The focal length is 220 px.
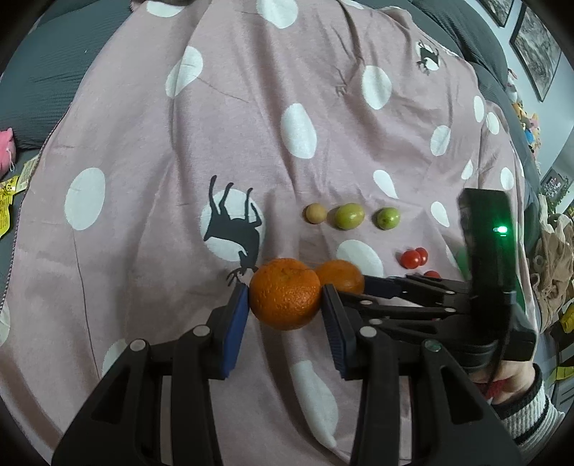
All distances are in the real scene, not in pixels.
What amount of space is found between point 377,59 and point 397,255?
305 millimetres

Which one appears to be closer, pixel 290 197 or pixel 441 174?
pixel 290 197

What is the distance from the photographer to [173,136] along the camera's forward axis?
186 millimetres

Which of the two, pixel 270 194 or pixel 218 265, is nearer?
pixel 218 265

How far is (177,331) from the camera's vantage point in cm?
14.3

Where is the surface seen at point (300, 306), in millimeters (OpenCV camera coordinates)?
(6, 36, 105)

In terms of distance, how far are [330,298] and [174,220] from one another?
15.2 cm

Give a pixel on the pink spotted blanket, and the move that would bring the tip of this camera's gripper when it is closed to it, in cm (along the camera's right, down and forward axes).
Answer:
(230, 151), offset (-5.8, -11.9, 7.7)

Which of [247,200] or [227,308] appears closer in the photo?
[227,308]

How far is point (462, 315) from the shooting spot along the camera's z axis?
97 millimetres

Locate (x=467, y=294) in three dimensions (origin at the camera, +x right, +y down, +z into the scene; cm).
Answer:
(13.6, 4.6, 12.0)

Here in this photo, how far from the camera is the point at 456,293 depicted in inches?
5.09

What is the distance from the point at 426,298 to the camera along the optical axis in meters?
0.155

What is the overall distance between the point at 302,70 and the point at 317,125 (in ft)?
0.276

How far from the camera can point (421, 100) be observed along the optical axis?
28.0 centimetres

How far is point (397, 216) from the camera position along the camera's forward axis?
0.307m

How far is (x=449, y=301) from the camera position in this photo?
0.120 metres

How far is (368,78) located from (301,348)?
352 mm
